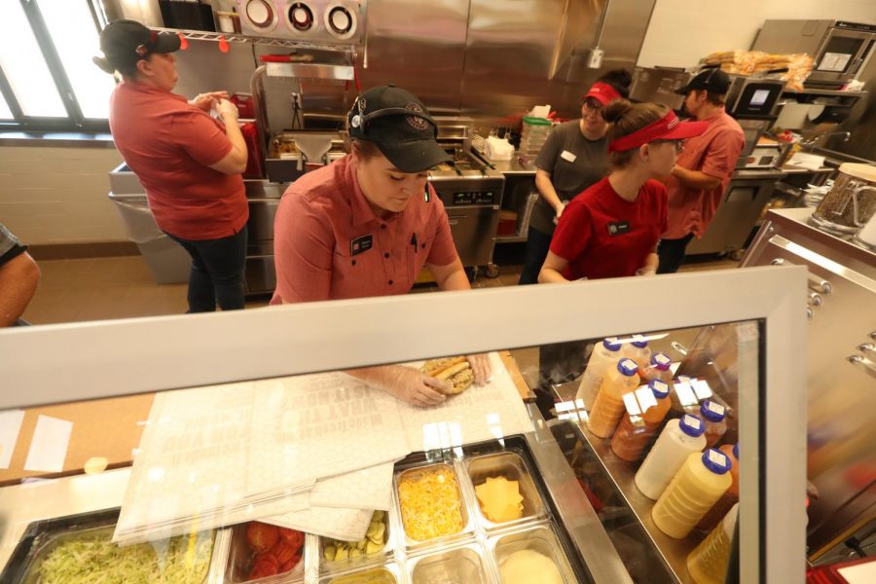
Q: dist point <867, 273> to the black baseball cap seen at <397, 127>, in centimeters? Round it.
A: ~111 centimeters.
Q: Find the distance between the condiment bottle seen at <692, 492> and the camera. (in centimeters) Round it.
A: ~86 centimeters.
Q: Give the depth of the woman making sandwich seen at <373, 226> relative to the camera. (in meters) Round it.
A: ~1.18 meters.
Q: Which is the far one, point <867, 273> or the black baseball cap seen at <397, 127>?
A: Point <867, 273>.
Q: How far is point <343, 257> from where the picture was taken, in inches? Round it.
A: ~46 inches.
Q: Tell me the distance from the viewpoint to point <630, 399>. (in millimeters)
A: ~996 millimeters.
